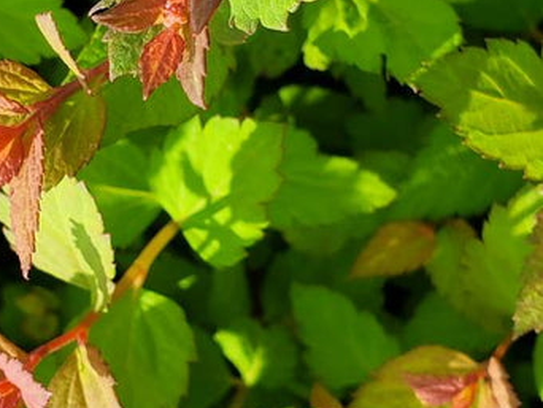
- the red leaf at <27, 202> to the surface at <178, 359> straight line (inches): 2.5
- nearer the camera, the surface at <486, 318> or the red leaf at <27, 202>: red leaf at <27, 202>
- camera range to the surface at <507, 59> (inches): 12.1
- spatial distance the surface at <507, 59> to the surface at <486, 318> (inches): 2.5
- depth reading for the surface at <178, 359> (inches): 12.5
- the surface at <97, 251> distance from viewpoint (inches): 12.2
